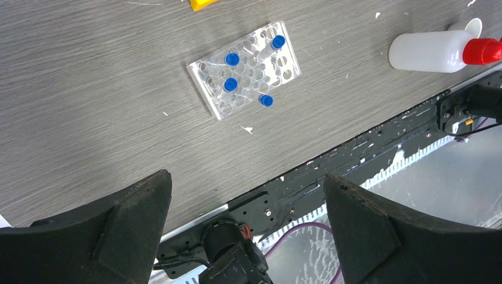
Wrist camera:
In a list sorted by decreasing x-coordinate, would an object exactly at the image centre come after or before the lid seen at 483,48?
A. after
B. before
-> A. after
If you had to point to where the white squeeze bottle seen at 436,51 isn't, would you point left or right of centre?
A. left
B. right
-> A. left
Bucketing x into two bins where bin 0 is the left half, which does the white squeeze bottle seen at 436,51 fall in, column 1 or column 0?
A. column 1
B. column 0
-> A. column 1
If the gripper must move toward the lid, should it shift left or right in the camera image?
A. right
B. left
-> A. right
